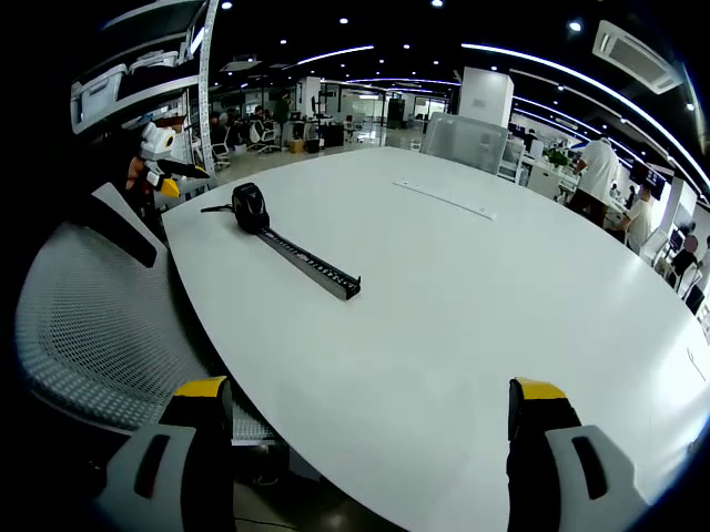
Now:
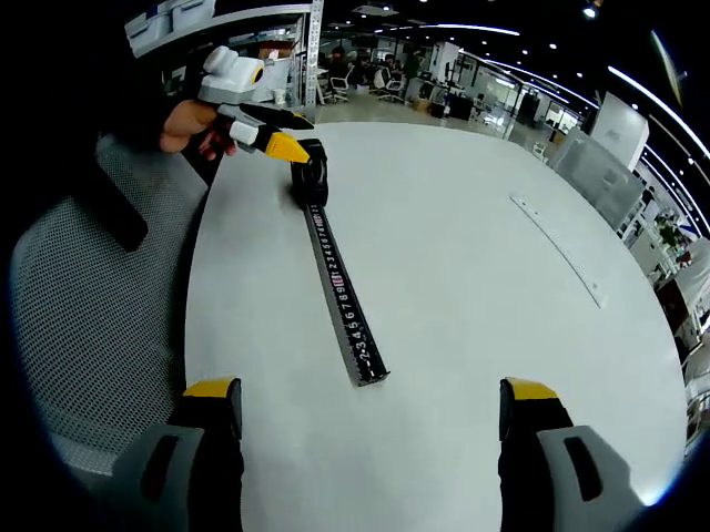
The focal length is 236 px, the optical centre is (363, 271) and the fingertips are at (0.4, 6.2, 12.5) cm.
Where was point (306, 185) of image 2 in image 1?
[253, 216]
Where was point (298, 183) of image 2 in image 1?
[244, 218]
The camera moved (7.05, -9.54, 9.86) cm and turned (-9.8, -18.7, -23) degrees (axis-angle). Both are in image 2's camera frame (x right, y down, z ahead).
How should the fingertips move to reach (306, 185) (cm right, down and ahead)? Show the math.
Match in image 1: (253, 216)
Lens distortion: too large to triangulate
Depth by eye ≈ 28.5 cm
Right of the camera ≈ -7.4 cm
Down from the camera ≈ -11.2 cm
From the fingertips = (right, down, depth) − fingertips = (-7.4, -11.2, 28.5) − (0.4, 6.2, 12.5) = (-7.8, -17.4, 16.0) cm
Between the fingers? no
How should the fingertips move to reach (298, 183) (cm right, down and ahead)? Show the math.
Match in image 1: (244, 218)
Lens distortion: too large to triangulate
Depth by eye ≈ 29.2 cm
Right of the camera ≈ -8.7 cm
Down from the camera ≈ -11.9 cm
From the fingertips = (right, down, depth) − fingertips = (-8.7, -11.9, 29.2) − (0.4, 6.2, 12.5) = (-9.1, -18.1, 16.7) cm
Between the fingers? no
